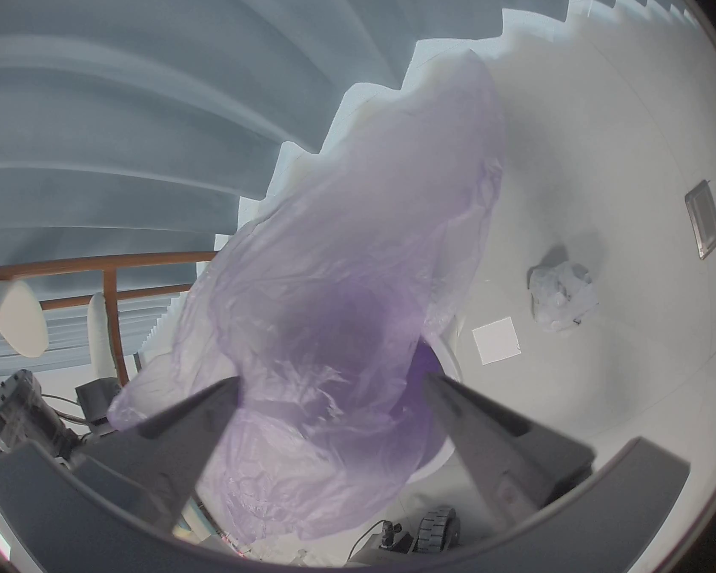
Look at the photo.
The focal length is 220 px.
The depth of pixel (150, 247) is 47 centimetres.
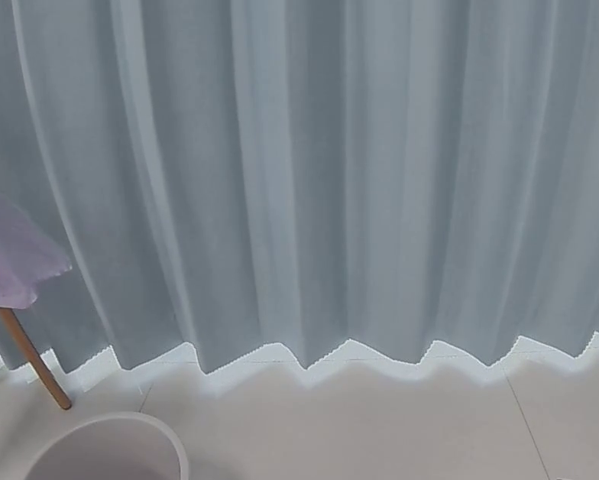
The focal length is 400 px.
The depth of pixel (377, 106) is 60 centimetres.
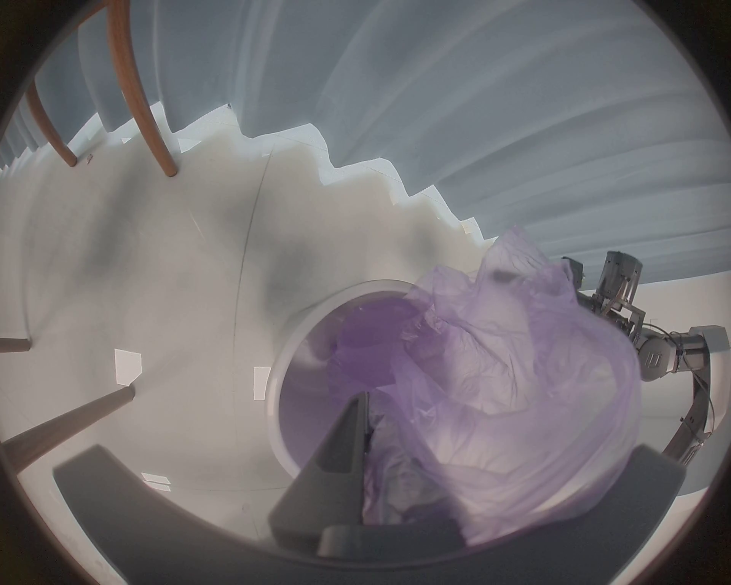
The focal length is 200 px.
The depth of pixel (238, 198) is 30 centimetres.
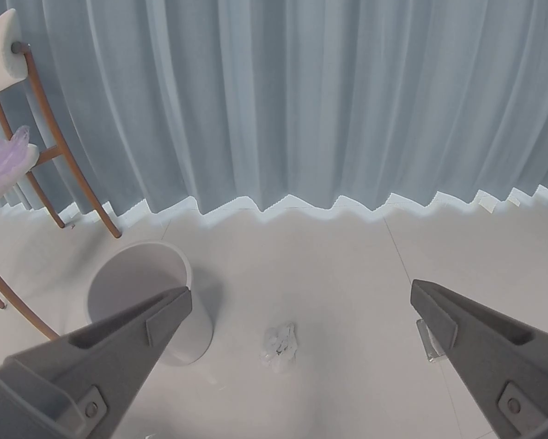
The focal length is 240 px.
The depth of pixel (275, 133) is 65 centimetres.
